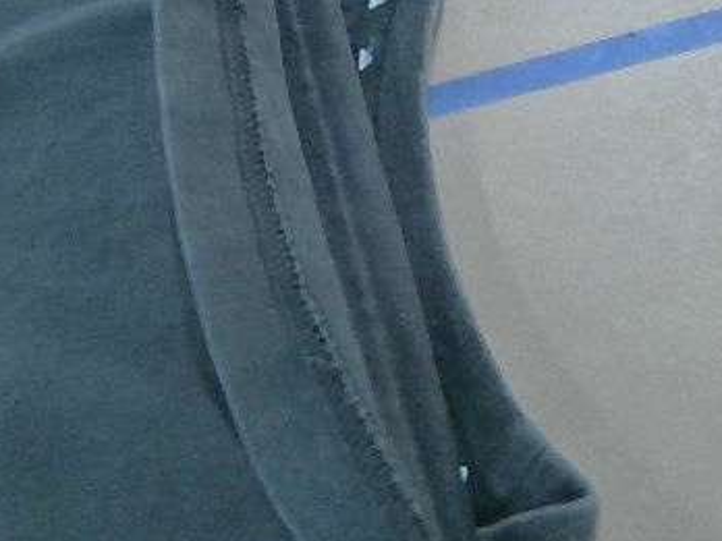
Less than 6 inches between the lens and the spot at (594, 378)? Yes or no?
no
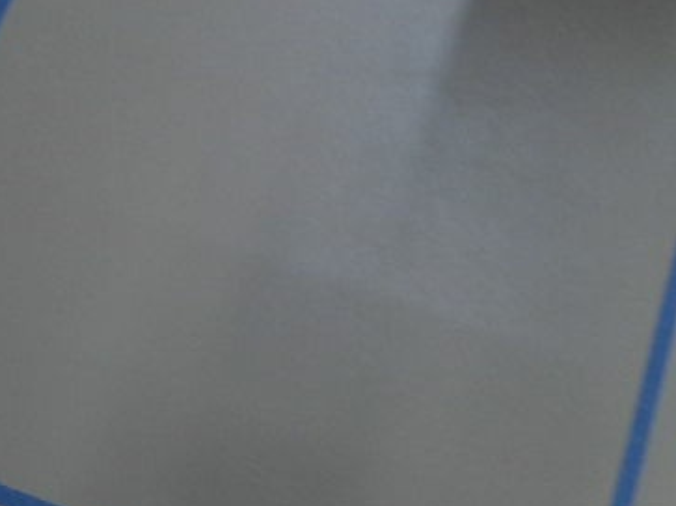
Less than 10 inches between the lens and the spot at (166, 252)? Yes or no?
no
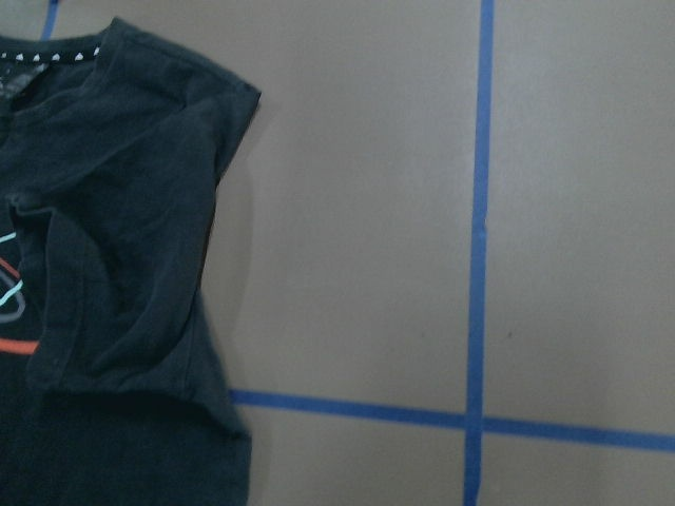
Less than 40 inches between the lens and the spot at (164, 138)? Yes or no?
yes
